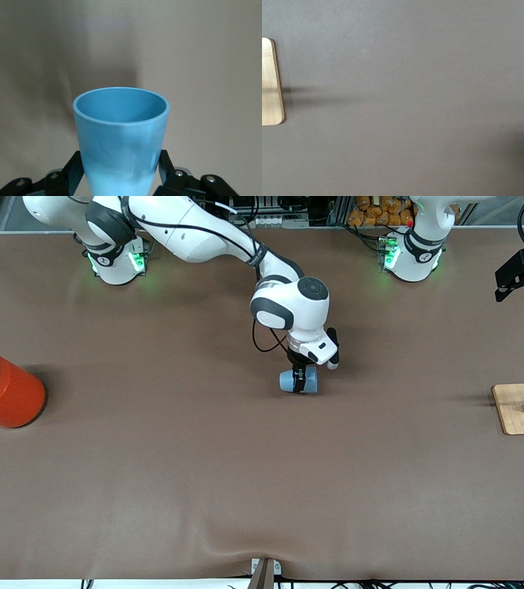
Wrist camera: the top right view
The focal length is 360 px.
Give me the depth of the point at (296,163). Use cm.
70.0
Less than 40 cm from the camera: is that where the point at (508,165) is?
no
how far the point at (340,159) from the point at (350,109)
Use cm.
9.8
